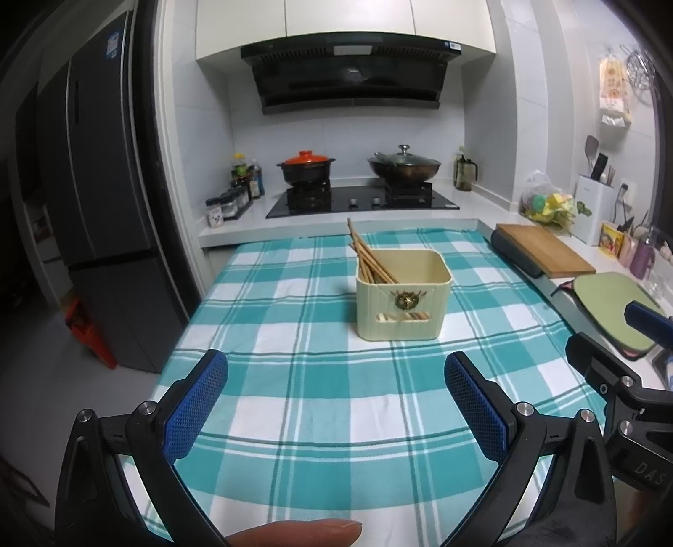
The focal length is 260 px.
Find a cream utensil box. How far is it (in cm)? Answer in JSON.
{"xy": [410, 308], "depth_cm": 40.9}
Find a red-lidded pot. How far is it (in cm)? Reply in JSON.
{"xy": [305, 168], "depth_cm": 96.3}
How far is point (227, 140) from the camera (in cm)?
108.9
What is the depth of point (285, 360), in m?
0.432
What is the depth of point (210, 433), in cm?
30.4
